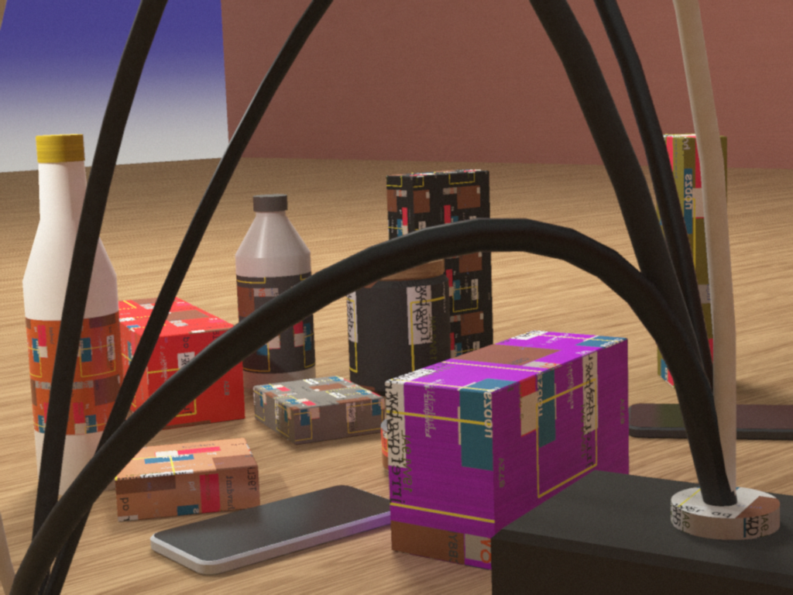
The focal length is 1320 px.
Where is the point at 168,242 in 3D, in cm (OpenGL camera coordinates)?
(-41.6, 10.0, -240.0)

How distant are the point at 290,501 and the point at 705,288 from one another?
41.9 centimetres

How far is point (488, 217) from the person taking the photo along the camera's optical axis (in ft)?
3.965

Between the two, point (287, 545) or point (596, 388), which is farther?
point (596, 388)

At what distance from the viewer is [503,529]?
12.04 inches

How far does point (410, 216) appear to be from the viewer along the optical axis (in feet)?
3.817

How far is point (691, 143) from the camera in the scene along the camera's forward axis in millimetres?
1029

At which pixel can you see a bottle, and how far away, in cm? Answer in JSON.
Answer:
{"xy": [48, 304], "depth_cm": 83.6}

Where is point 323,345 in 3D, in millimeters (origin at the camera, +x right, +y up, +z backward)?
(-75, -49, -1345)

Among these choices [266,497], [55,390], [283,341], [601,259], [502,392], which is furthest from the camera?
[283,341]

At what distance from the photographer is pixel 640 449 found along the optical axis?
0.913 metres

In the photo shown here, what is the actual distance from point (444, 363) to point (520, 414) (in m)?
0.068

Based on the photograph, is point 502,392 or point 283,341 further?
point 283,341

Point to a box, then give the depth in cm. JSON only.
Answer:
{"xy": [500, 438], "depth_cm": 68.6}

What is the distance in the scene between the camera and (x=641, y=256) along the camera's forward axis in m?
0.294

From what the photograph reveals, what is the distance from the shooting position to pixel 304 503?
0.792 m

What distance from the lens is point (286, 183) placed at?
13.194ft

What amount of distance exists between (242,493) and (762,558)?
22.02 inches

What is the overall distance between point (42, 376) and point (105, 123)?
0.464 metres
